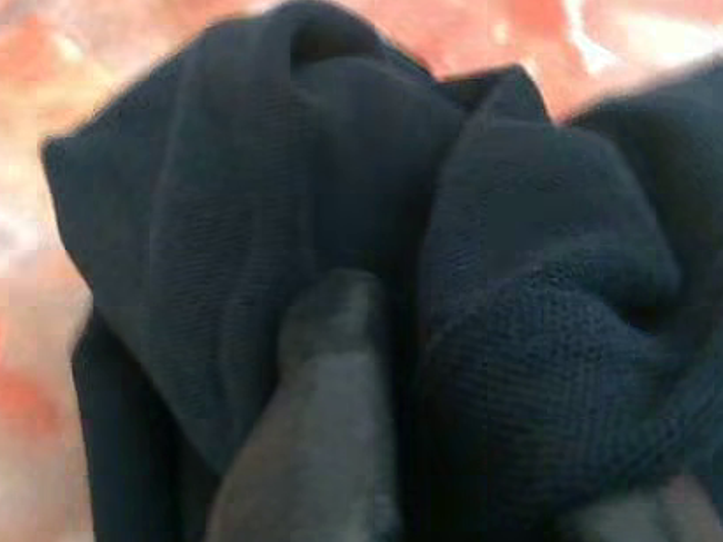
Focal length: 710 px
Of the two, the spot at 155,259 and the spot at 115,171, the farther is the spot at 115,171.
The actual distance between the spot at 36,447 and the spot at 155,259 is close to eight centimetres.
Looking through the camera, the spot at 36,447 is about fifteen centimetres away.
distance from the spot at 613,414 to the spot at 423,124 is roughly seven centimetres
The distance from the camera to the spot at 553,213 is eight centimetres.
The vector from the spot at 586,234 to the spot at 115,171 has a length of eight centimetres.
